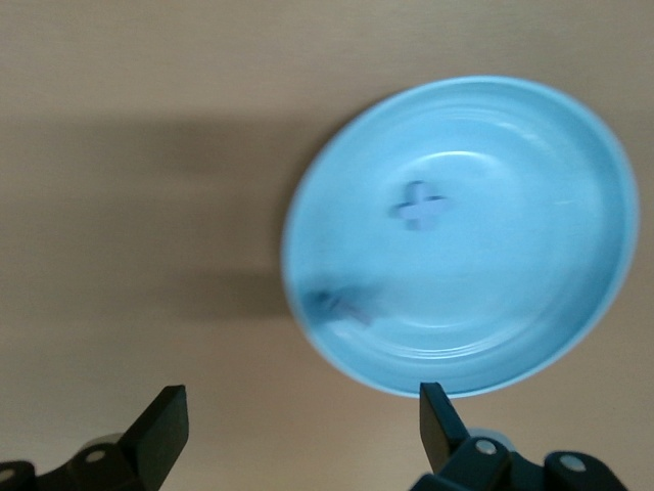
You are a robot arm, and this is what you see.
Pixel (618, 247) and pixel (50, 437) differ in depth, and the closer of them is pixel (618, 247).
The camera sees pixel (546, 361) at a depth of 25 centimetres.
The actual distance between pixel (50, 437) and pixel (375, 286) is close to 27 centimetres.
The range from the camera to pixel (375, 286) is 25 centimetres.
